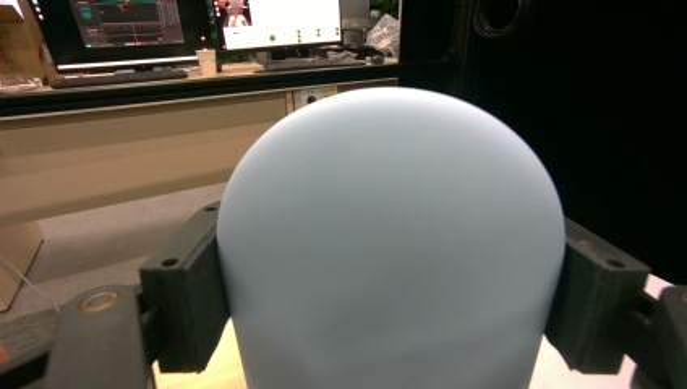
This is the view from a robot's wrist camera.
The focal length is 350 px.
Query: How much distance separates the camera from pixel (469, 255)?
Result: It's roughly 67 mm from the lens.
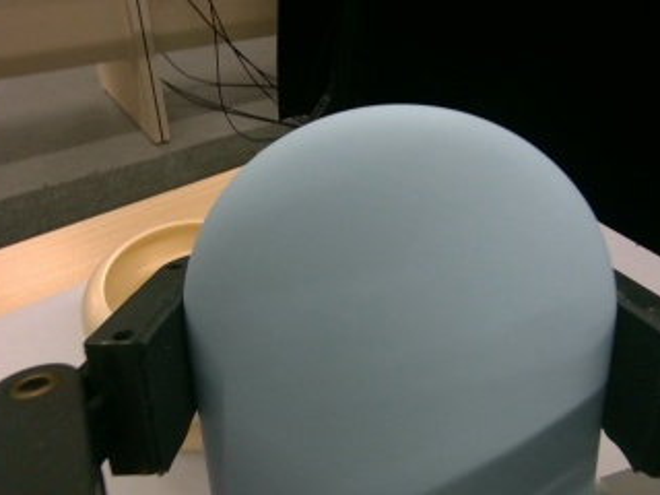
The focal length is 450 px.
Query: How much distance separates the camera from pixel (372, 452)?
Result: It's roughly 69 mm from the lens.
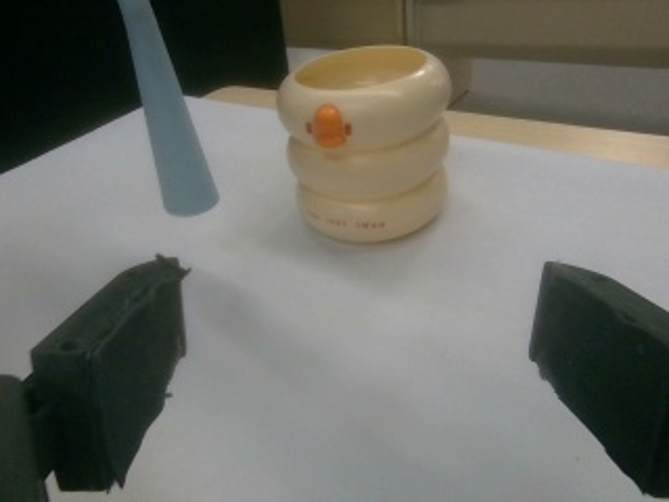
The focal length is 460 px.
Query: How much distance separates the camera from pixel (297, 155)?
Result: It's roughly 277 mm from the lens.
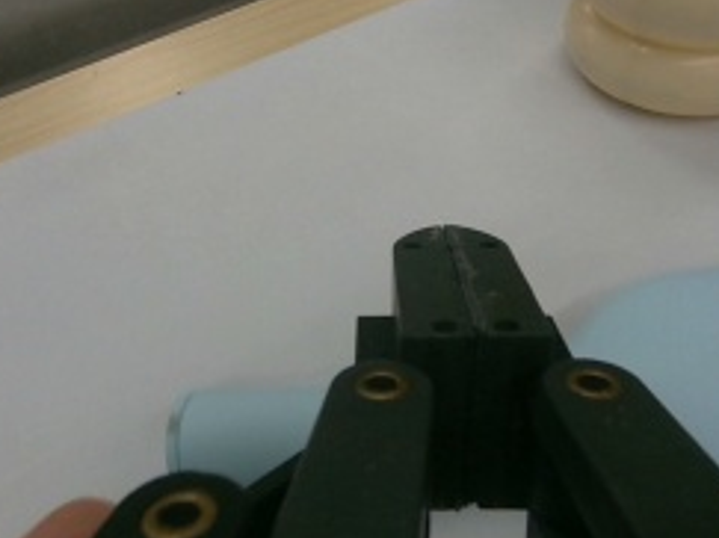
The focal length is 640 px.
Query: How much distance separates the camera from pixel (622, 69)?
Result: It's roughly 251 mm from the lens.
